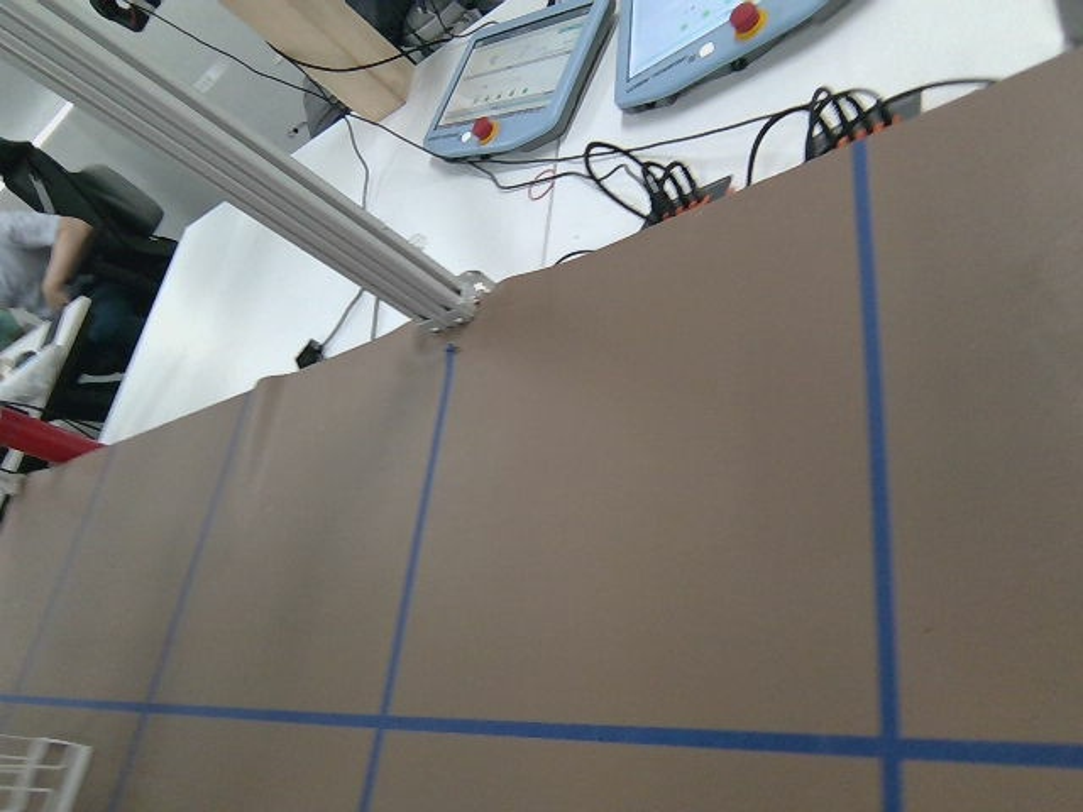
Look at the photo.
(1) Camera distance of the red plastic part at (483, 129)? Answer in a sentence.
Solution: The red plastic part at (483, 129) lies at roughly 119.1cm from the camera.
